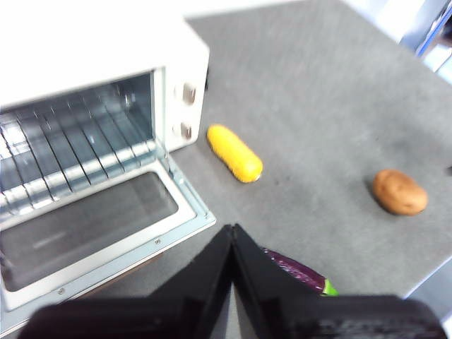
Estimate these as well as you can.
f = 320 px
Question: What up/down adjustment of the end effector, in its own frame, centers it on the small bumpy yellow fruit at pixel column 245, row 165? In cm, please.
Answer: 11.0 cm down

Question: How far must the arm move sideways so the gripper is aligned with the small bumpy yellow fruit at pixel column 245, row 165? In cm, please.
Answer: 2.3 cm right

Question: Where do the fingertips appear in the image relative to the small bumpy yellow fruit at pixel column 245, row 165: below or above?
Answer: below

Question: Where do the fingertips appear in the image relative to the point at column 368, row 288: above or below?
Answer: above

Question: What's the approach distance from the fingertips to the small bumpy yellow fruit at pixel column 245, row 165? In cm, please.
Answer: approximately 40.1 cm

